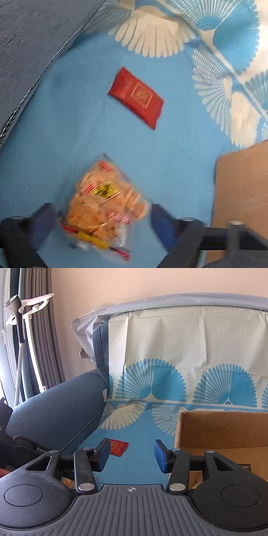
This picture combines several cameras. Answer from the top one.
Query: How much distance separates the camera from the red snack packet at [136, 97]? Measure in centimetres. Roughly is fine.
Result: roughly 29 cm
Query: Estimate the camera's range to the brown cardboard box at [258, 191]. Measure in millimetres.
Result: roughly 248 mm
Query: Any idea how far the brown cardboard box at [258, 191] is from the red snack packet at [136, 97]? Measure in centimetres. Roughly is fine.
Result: roughly 21 cm
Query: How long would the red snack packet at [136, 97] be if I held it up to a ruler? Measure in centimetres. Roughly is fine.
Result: roughly 8 cm
